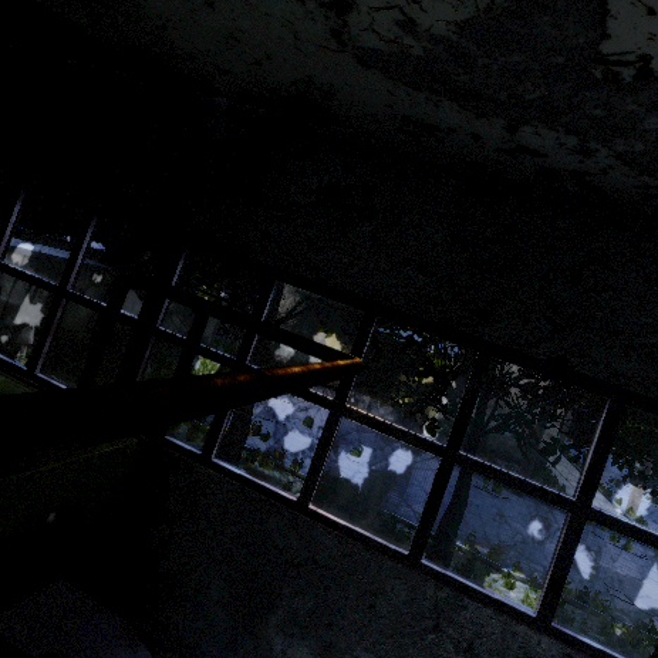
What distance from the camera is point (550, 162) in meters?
4.19

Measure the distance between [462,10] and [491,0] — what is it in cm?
21

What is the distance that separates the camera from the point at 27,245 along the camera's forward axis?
15.0m

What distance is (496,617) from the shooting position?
4593 millimetres

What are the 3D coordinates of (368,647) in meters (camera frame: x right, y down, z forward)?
(0.43, 3.27, 4.92)

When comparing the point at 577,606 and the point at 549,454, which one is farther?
the point at 577,606

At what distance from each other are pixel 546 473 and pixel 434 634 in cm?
2357

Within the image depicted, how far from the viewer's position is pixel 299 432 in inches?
695

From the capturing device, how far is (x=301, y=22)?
342cm

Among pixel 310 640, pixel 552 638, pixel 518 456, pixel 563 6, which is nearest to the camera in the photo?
pixel 563 6

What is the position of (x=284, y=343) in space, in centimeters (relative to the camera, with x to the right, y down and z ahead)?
(-36, 11, 387)

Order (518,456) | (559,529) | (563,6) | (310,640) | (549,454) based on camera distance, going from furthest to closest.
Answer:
(518,456), (559,529), (549,454), (310,640), (563,6)

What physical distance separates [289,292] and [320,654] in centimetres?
2534

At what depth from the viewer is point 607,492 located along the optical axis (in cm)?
2560

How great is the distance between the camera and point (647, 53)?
96.8 inches

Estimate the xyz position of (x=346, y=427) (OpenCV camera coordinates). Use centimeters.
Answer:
(83, 438, 2090)

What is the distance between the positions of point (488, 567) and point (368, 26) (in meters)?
12.1

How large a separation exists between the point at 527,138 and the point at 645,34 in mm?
1567

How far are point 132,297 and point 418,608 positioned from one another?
1973 centimetres

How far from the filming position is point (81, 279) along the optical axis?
16.2 m

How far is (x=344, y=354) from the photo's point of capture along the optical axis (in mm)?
3736

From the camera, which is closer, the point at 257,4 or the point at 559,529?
the point at 257,4
